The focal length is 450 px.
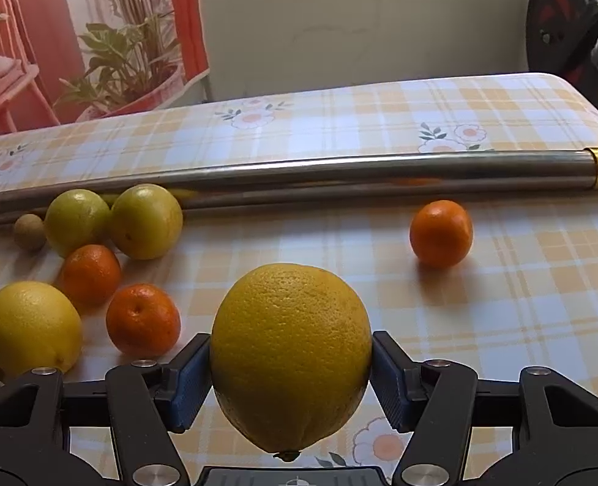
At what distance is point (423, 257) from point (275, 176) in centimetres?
10.6

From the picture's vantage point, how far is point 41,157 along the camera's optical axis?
40.3 cm

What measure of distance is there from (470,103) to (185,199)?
10.50 inches

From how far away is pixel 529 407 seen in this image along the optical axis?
0.072 m

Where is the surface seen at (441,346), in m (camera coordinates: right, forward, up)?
(0.071, 0.216, -0.051)

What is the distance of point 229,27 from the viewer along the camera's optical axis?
1236mm

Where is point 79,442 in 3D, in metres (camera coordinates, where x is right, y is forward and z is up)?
(-0.109, 0.193, -0.100)

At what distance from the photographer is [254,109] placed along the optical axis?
16.19 inches

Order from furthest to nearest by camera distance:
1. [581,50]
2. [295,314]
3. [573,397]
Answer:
[581,50]
[295,314]
[573,397]

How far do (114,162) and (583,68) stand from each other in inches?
39.41

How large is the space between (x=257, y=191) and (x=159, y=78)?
0.909 metres

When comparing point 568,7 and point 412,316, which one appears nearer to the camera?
point 412,316

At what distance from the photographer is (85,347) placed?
0.781 ft

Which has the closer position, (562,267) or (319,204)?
(562,267)

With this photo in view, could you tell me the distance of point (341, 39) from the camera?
4.199 feet

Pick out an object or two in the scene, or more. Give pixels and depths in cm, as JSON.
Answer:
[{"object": "exercise bike", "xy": [588, 8], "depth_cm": 74.3}, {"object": "large yellow citrus", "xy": [291, 358], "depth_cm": 11.0}, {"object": "lone tangerine", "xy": [439, 232], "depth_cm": 23.6}, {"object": "long steel pole", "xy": [374, 168], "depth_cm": 28.2}]

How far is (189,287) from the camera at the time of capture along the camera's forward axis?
0.862 ft

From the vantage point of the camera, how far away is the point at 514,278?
0.239 m
